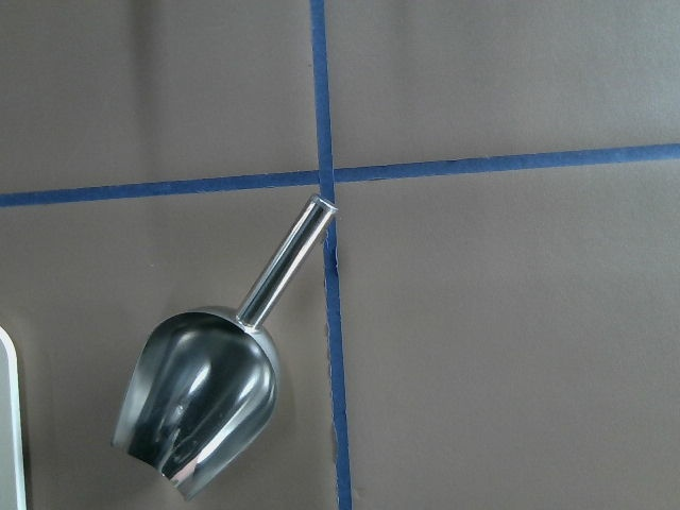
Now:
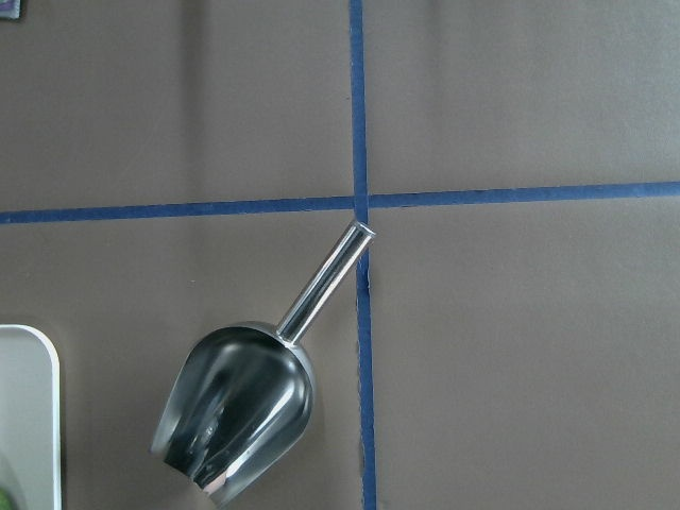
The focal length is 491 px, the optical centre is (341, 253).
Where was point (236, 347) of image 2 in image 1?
[196, 334]
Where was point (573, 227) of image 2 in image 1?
[551, 197]
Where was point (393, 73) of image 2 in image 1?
[357, 37]
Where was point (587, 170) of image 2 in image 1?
[565, 135]
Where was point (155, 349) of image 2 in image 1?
[116, 337]
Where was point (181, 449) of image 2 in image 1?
[145, 440]
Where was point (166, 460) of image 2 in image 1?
[130, 452]
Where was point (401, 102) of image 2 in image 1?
[366, 68]
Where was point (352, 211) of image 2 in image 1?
[317, 187]
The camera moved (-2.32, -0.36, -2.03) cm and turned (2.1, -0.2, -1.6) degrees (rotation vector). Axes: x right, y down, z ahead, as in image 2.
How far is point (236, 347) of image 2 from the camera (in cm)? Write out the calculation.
Match in image 1: (196, 334)
Lens distortion: small
Corrected for the turn = (196, 334) rotated by (-2.1, 0.2, 1.6) degrees = (194, 348)
Shift in x = 194 - 236 = -42 px
Pixels from centre = 194 - 341 = -147 px
Depth = (focal length * move right - pixels from centre * move ahead) / shift = (491 * (-2.32) - (-147) * (-2.03)) / (-42) = (-1139.12 - 298.41) / (-42) = -1437.53 / (-42) = 34.2 cm
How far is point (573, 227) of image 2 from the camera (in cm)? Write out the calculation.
Match in image 1: (551, 197)
Lens distortion: small
Corrected for the turn = (551, 197) rotated by (-2.1, 0.2, 1.6) degrees = (554, 221)
Shift in x = 554 - 573 = -19 px
Pixels from centre = 554 - 341 = 213 px
Depth = (focal length * move right - pixels from centre * move ahead) / shift = (491 * (-2.32) - 213 * (-2.03)) / (-19) = (-1139.12 - (-432.39)) / (-19) = -706.73 / (-19) = 37.2 cm
